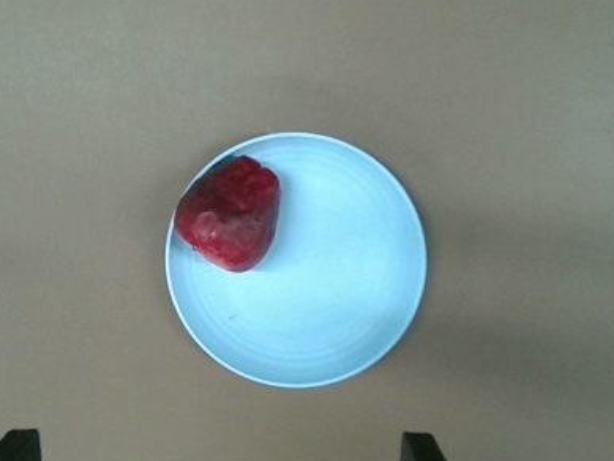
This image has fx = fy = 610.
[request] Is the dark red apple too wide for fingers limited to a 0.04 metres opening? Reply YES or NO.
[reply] YES
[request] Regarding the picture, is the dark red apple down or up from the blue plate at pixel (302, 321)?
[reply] Up
